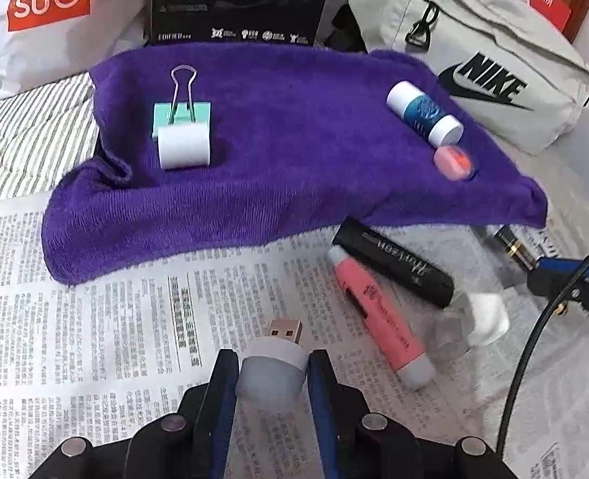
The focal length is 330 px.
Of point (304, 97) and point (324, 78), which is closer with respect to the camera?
point (304, 97)

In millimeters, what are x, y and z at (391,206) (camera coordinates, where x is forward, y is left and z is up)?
(196, -59, 21)

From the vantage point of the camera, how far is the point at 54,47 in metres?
0.22

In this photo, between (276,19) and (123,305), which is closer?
(123,305)

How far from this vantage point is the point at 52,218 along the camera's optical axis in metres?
0.13

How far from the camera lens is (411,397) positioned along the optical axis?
5.72 inches

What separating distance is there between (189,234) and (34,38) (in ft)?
0.92

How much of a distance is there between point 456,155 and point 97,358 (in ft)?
0.96

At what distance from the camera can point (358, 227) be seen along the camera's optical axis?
7.56 inches

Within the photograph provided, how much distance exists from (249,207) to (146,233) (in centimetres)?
5.3

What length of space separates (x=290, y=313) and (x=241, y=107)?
0.598 ft

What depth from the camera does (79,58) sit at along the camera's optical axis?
25.9 centimetres

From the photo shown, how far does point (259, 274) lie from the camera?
174mm

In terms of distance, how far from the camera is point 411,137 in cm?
29.4

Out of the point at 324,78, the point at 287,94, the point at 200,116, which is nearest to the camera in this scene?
the point at 200,116

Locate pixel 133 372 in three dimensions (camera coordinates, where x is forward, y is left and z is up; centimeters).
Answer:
(12.7, 7.2, -5.8)

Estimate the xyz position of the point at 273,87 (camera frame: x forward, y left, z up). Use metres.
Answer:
(0.294, 0.017, 0.146)

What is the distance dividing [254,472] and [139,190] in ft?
0.44

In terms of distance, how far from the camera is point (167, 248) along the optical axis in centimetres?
16.3

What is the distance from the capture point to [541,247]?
0.25 meters

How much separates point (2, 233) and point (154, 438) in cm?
18.0

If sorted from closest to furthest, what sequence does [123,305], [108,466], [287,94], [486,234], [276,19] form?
1. [108,466]
2. [123,305]
3. [486,234]
4. [287,94]
5. [276,19]
